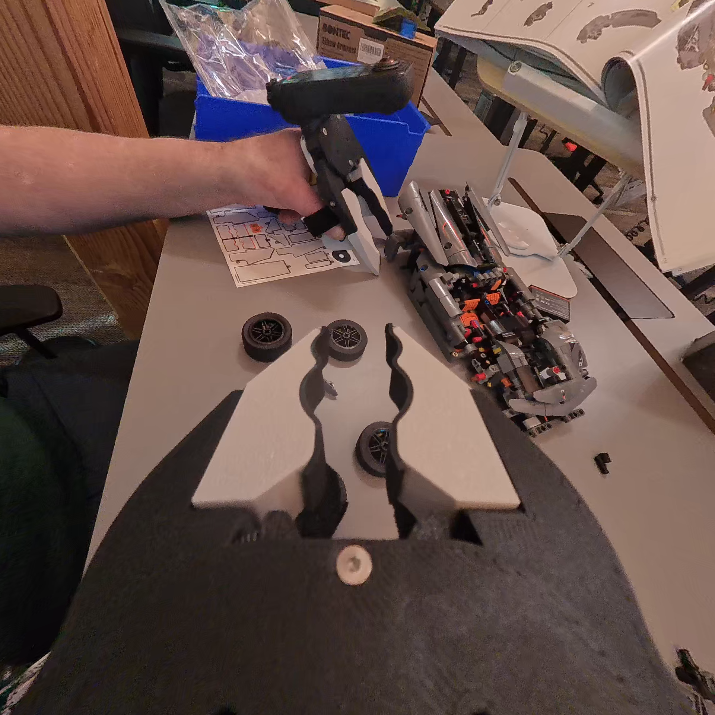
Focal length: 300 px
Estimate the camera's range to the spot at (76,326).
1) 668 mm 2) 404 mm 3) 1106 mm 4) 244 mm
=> 3)
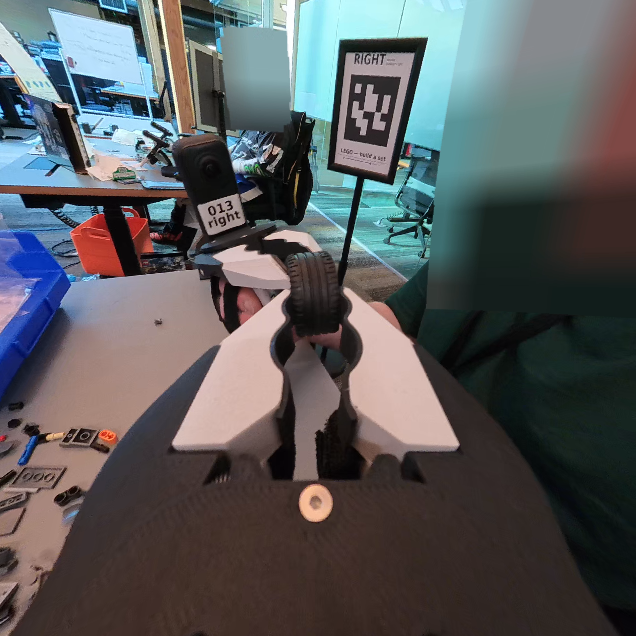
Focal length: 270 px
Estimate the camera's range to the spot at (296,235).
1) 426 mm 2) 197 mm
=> 2)
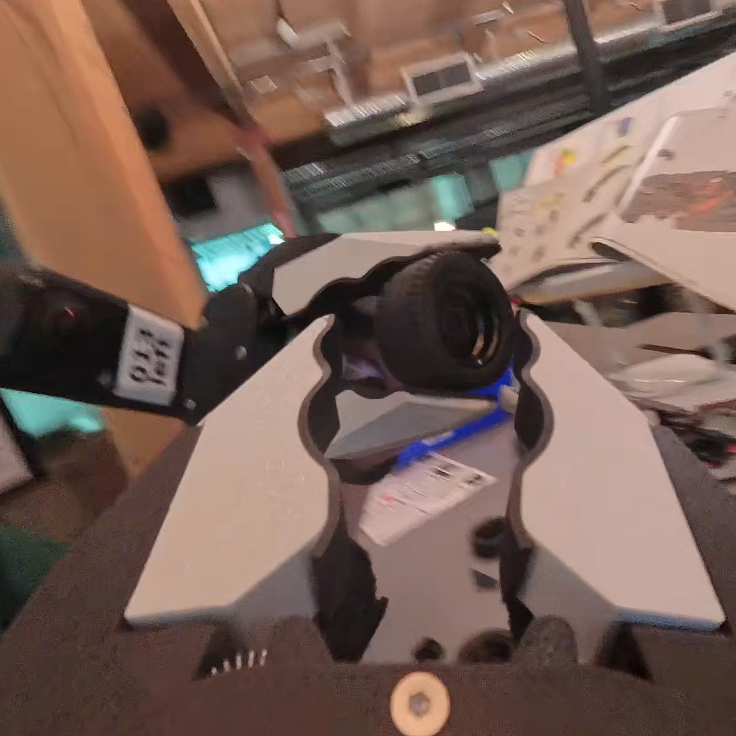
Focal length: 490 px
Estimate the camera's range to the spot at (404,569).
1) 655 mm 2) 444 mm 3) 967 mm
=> 2)
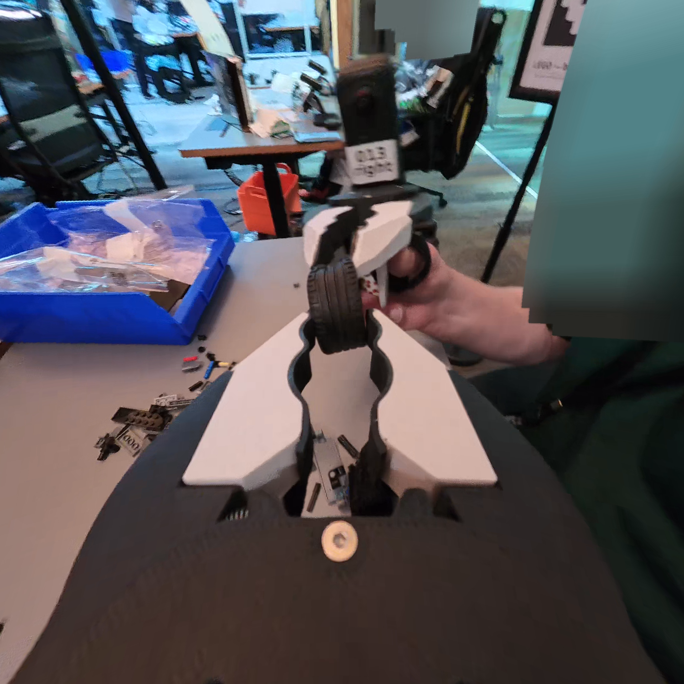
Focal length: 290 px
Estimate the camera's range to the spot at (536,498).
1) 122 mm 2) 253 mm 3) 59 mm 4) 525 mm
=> 3)
